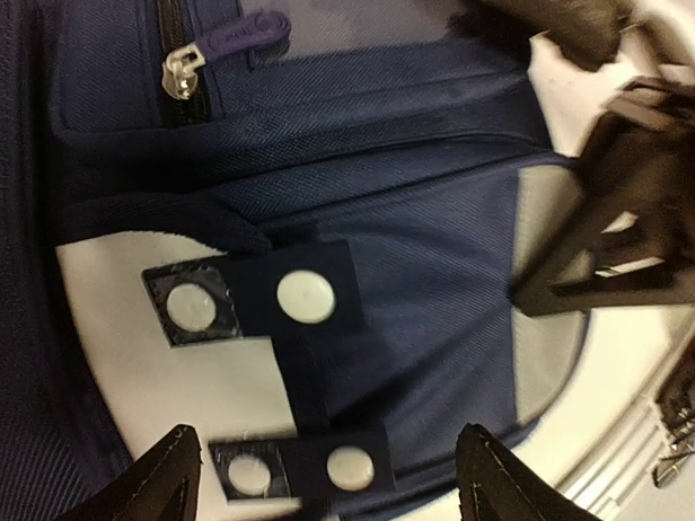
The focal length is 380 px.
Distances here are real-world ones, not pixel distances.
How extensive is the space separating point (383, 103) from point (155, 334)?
9.7 centimetres

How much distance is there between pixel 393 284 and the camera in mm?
122

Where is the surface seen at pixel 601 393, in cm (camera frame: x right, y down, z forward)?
(23.6, 12.4, 28.9)

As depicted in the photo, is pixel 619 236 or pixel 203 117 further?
pixel 619 236

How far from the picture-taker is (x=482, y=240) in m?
0.125

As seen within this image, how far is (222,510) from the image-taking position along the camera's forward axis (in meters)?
0.108

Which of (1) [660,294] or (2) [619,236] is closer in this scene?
(1) [660,294]

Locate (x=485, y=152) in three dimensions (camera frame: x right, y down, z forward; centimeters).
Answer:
(4.6, -3.5, 11.8)

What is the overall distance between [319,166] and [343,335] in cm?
5.2

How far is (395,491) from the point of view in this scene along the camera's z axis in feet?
0.430

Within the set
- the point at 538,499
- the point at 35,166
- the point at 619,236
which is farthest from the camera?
the point at 619,236

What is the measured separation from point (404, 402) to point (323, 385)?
0.101ft

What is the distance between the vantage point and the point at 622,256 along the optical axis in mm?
129

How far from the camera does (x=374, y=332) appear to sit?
0.123 m

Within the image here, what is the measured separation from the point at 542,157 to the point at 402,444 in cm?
11.4

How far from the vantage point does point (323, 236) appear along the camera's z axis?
0.373ft

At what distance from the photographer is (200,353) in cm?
10.6

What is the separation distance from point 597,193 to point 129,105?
152 mm

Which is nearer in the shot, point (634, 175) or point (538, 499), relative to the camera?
point (538, 499)

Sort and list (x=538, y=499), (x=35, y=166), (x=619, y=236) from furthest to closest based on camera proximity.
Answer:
(x=619, y=236), (x=35, y=166), (x=538, y=499)

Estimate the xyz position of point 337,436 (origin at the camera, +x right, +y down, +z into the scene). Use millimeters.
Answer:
(-3, 57, 114)

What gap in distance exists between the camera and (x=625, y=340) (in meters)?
0.297

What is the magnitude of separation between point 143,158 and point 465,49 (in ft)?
0.362
